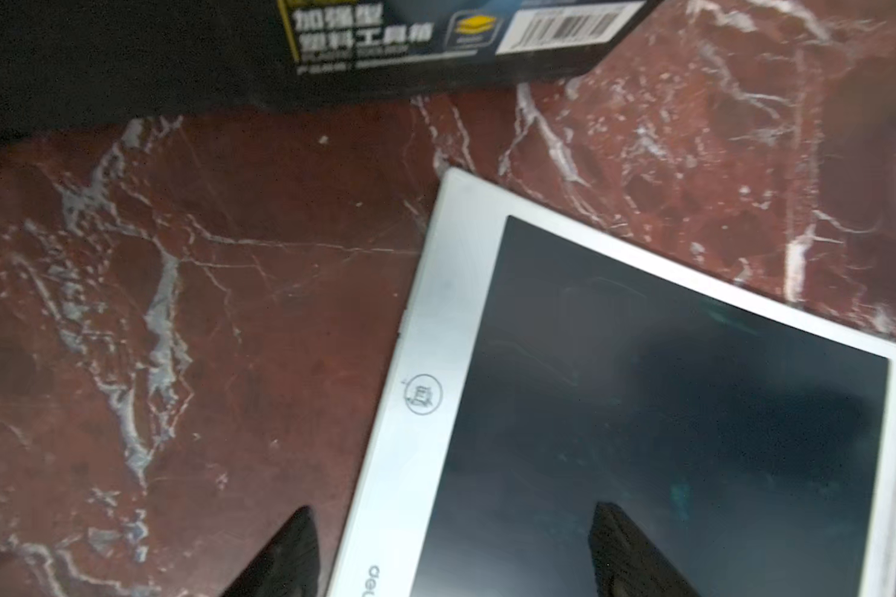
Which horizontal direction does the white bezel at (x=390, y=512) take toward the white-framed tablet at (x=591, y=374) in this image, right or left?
right

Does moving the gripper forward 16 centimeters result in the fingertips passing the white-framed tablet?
Yep

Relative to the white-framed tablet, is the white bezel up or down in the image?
down

